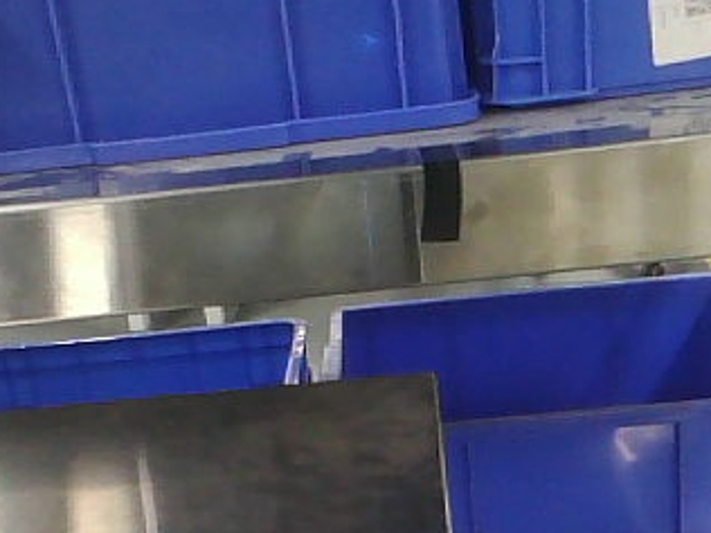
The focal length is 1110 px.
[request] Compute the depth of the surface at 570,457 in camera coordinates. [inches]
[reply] 42.9 in.
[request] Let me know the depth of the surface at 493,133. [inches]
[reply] 24.0 in.
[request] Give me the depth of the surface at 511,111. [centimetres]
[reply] 69.1 cm.
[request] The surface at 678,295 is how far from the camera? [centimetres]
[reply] 128.2 cm.
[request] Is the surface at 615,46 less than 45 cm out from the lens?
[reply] Nope.
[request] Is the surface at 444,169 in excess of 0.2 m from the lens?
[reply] Yep.
